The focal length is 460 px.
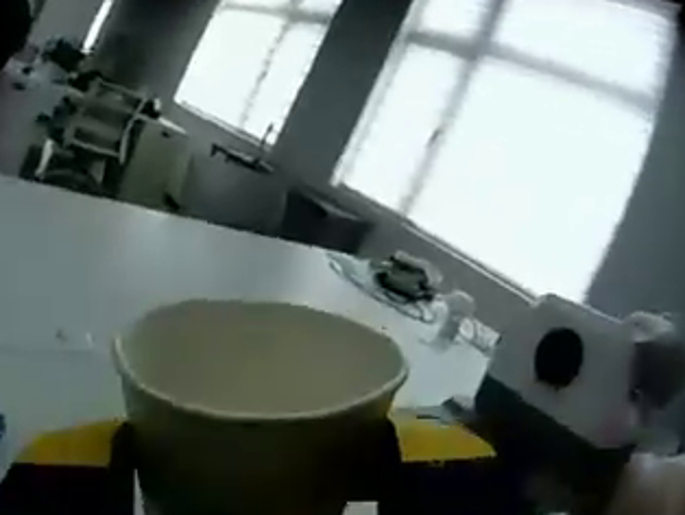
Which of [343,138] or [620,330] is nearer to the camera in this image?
[620,330]

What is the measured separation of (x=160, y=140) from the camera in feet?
10.14

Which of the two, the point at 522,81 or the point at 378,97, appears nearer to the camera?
the point at 522,81

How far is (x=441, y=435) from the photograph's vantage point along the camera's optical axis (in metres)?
0.10

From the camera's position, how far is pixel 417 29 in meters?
2.72

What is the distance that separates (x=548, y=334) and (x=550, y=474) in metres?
0.05

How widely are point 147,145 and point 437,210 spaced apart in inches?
81.45

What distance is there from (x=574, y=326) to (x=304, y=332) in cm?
10.6

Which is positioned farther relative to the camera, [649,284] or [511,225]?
[511,225]

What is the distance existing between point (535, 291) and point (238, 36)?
3.24m

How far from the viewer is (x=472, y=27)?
8.172 feet

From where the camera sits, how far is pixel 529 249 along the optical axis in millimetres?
2208

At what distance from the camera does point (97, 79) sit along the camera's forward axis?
2704mm

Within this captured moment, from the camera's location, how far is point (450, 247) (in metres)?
2.44

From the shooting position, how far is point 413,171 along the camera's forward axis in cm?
264.9

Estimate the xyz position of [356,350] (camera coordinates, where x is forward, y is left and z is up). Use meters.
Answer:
(0.113, -0.004, -0.023)

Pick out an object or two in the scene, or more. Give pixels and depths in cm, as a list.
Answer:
- white paper cup (247, 498): 8.6 cm

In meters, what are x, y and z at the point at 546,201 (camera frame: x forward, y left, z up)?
(2.171, -1.046, 0.257)
